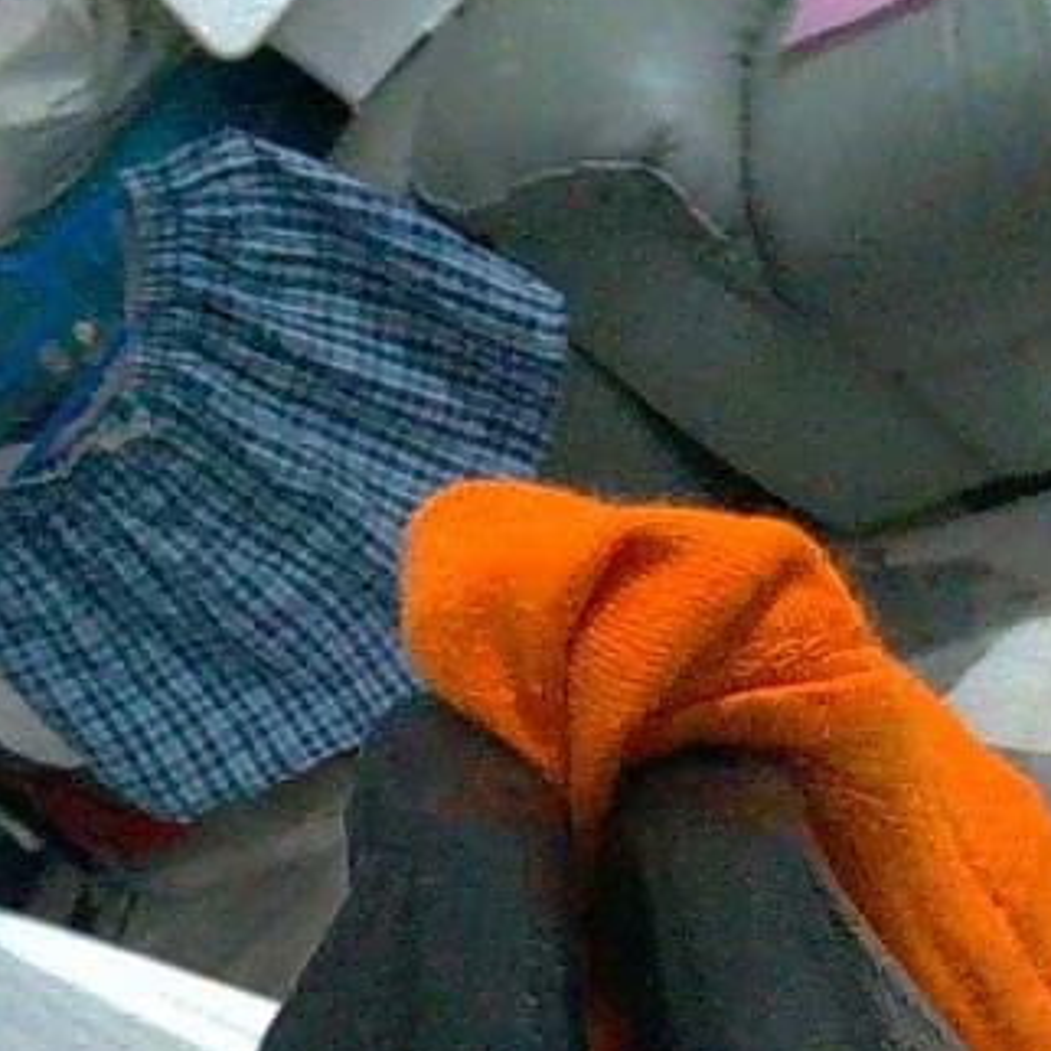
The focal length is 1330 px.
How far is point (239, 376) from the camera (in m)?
0.888
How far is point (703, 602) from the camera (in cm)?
8.0
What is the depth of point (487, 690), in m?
0.081
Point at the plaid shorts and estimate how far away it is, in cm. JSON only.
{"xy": [184, 589], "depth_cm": 91.7}
